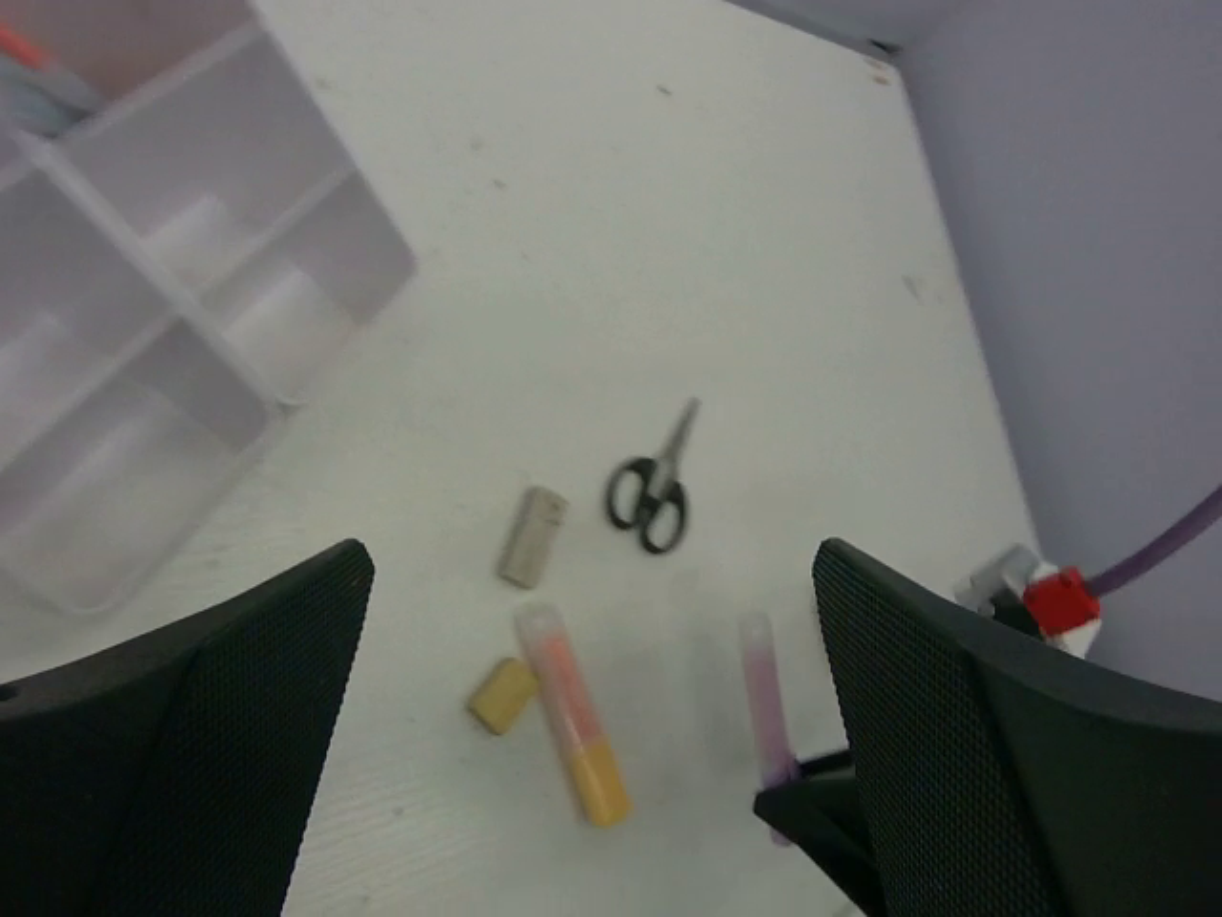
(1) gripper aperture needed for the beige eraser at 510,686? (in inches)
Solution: 1.3 in, roughly.
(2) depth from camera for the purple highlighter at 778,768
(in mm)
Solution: About 391 mm.
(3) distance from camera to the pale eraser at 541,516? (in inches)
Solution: The pale eraser at 541,516 sits about 16.2 in away.
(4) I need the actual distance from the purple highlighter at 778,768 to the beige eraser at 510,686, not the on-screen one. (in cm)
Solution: The distance is about 14.8 cm.
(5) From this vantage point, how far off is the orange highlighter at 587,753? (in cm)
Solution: Close to 38.3 cm.
